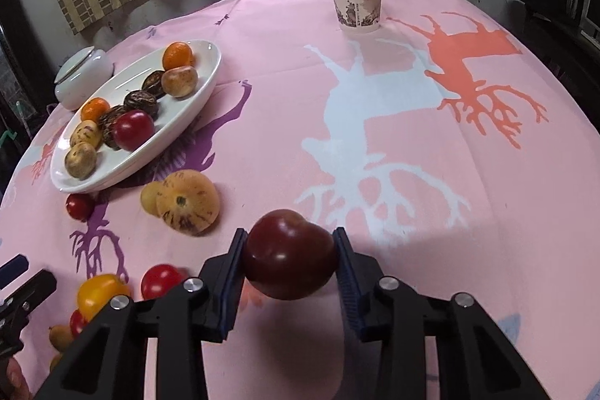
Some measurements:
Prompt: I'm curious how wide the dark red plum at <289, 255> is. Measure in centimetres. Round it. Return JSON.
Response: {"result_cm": 4}

